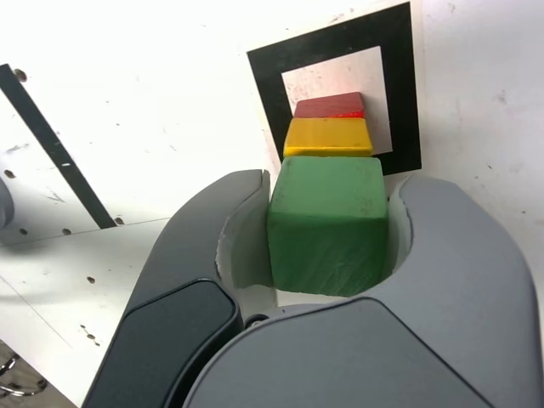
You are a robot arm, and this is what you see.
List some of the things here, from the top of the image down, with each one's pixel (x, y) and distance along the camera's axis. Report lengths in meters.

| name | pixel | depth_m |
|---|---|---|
| red block | [349, 104] | 0.193 |
| yellow block | [334, 137] | 0.160 |

